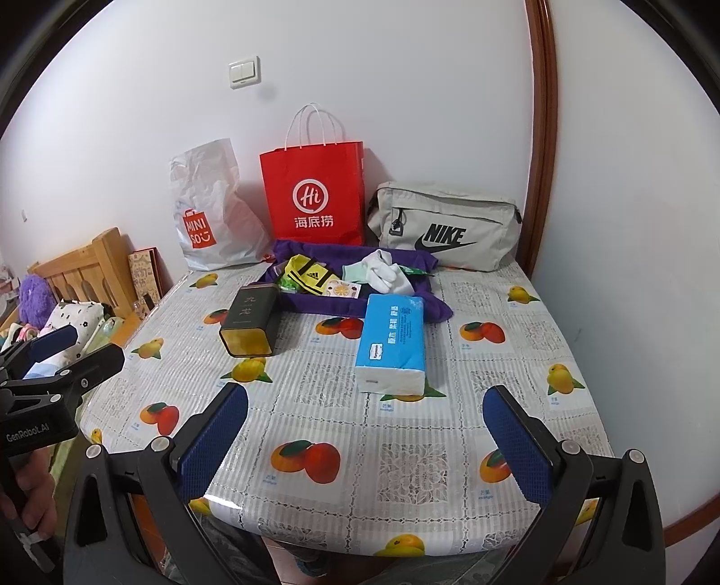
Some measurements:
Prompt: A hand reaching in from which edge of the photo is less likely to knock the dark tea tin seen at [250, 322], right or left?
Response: Right

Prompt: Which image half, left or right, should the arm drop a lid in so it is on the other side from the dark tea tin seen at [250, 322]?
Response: Right

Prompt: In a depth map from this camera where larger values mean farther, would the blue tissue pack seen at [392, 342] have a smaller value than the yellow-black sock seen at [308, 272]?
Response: Yes

